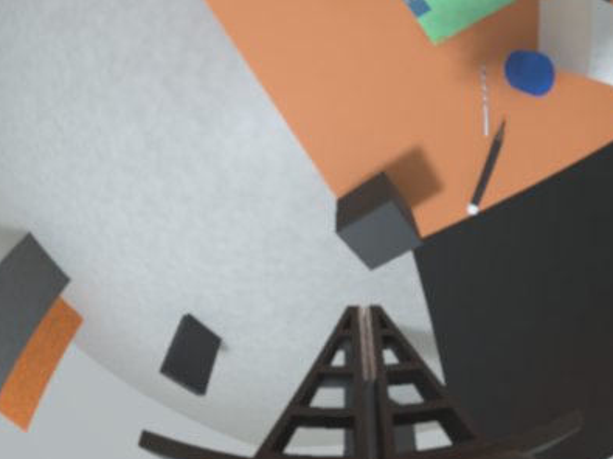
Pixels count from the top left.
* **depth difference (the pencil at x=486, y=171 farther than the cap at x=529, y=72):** 69 mm.
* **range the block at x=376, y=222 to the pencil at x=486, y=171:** 111 mm.
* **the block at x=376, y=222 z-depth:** 201 mm.
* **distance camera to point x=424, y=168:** 223 mm.
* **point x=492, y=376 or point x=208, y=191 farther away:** Point x=208, y=191.
